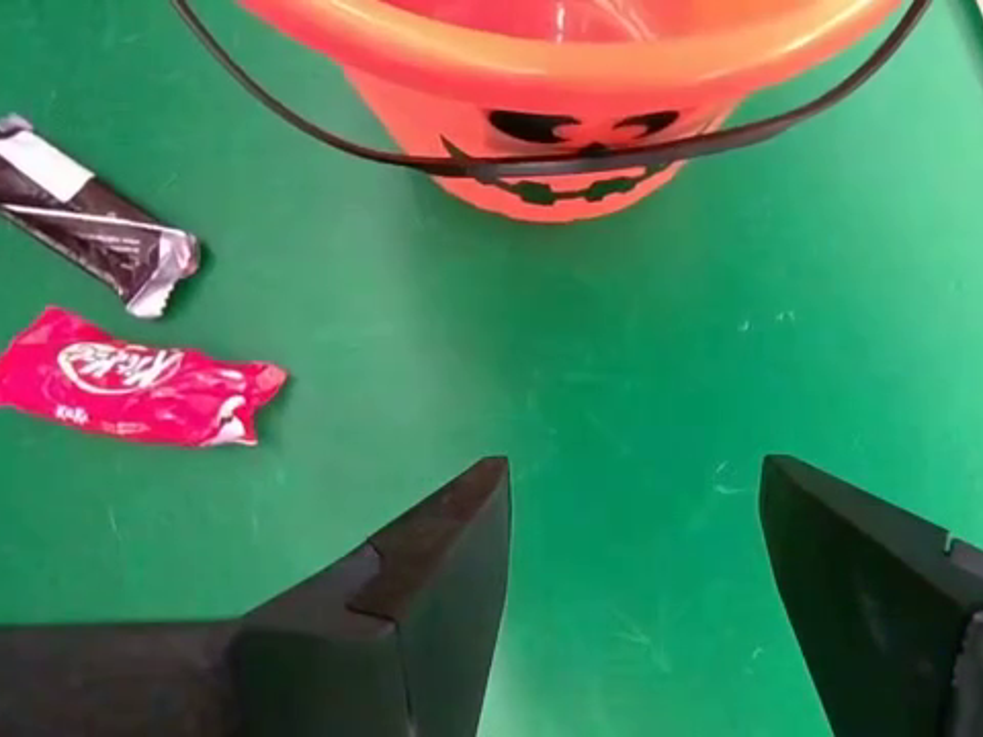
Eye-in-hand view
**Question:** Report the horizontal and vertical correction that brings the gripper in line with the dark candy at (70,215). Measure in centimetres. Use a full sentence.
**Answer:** The planar move that aligns the end effector with the dark candy at (70,215) is 17.3 centimetres to the left and 2.8 centimetres up.

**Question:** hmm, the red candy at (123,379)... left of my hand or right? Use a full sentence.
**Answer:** To bring the tool in line with the red candy at (123,379), nudge it left.

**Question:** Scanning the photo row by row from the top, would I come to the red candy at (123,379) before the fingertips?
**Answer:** Yes.

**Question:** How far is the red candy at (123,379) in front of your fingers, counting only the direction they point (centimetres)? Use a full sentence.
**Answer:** The along-axis distance from the fingertips to the red candy at (123,379) works out to 8.0 centimetres.

